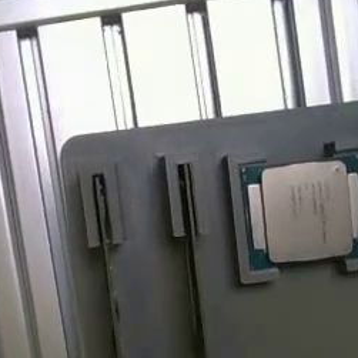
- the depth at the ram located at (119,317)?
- I'd estimate 25.5 centimetres.
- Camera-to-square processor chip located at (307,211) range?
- It's 25.3 centimetres away.
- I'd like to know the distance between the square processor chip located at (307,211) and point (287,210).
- About 0.9 centimetres, straight-line.
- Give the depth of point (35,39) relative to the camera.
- 26.6 centimetres, roughly.
